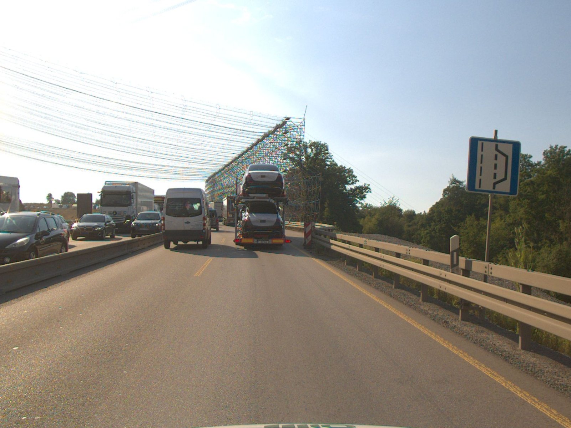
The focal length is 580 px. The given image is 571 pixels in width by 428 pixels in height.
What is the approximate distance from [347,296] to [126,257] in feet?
39.9

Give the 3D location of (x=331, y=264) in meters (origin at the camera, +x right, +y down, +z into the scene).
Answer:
(1.47, 1.54, 18.55)

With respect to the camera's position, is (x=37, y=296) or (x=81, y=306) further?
(x=37, y=296)

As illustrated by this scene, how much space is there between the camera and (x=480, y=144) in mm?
8960

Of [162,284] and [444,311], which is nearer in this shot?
[444,311]

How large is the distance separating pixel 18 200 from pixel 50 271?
9.69 m

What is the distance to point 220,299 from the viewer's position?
10652 millimetres

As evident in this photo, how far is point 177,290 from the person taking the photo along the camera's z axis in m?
11.7

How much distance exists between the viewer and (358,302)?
33.9 feet

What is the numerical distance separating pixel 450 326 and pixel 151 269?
33.0 feet

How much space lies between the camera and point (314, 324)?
8281 millimetres

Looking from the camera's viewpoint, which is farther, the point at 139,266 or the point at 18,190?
the point at 18,190

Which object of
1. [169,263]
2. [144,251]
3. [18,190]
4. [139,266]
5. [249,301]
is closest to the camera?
[249,301]

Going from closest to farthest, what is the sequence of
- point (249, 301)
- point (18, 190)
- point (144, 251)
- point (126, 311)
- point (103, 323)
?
point (103, 323), point (126, 311), point (249, 301), point (18, 190), point (144, 251)

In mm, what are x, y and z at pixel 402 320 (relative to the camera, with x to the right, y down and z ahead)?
(1756, 1520, 8672)

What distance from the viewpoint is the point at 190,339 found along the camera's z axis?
7142 millimetres

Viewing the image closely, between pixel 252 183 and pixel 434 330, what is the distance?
17773mm

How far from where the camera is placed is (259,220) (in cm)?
2522

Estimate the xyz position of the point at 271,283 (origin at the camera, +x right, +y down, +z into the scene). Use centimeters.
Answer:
(-33, 153, 1339)

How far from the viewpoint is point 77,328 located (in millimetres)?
7714

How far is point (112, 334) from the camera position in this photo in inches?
295

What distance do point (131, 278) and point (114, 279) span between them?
0.40 m

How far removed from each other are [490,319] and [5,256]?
11.6 m
